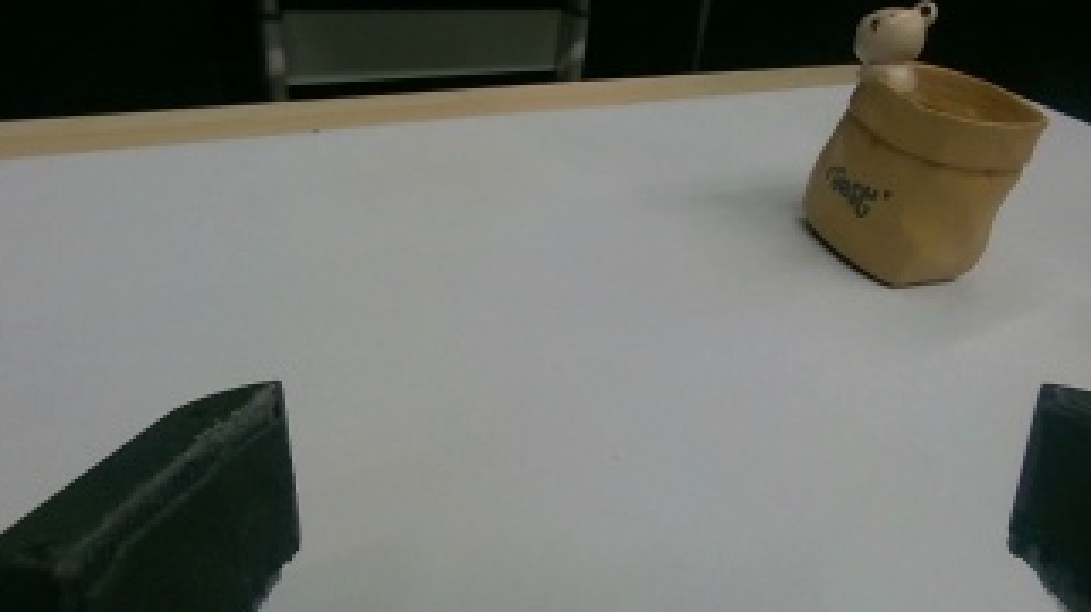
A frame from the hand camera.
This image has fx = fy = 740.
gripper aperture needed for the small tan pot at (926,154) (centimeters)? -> Roughly 7.6 cm.
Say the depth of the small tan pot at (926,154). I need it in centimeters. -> Around 29.5 cm.
